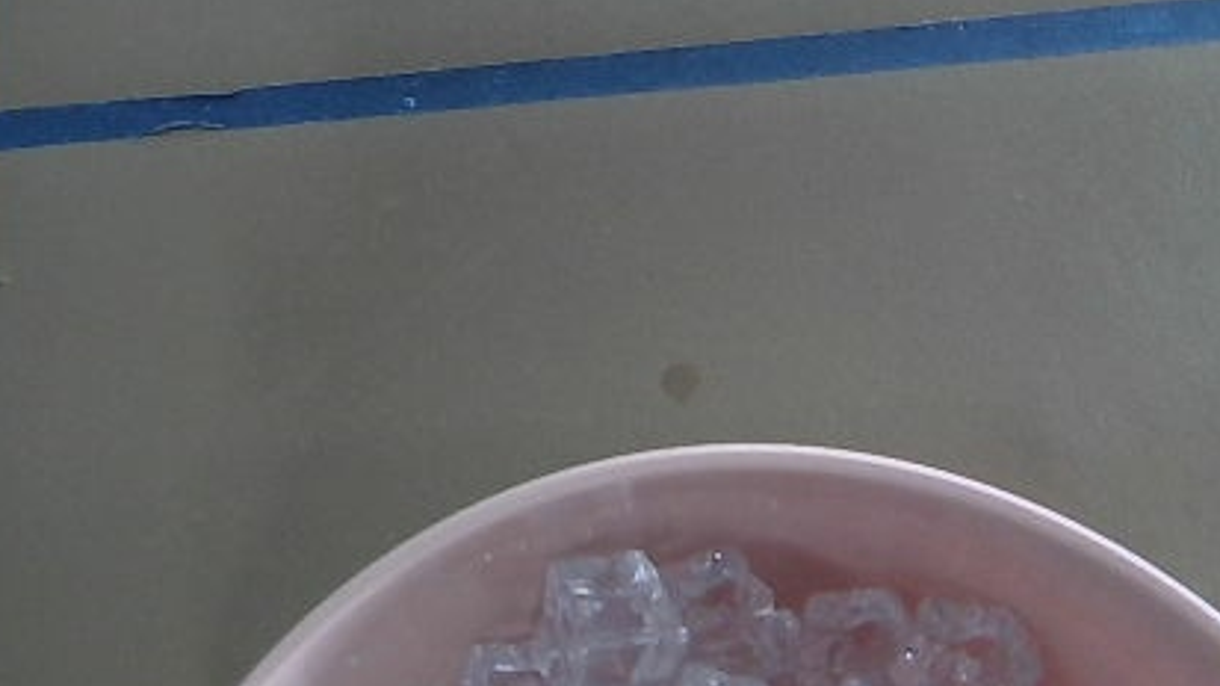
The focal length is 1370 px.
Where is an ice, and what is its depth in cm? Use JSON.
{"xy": [615, 631], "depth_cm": 25.3}
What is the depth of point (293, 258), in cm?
32.2
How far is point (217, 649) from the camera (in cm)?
30.7
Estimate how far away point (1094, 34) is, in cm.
31.0
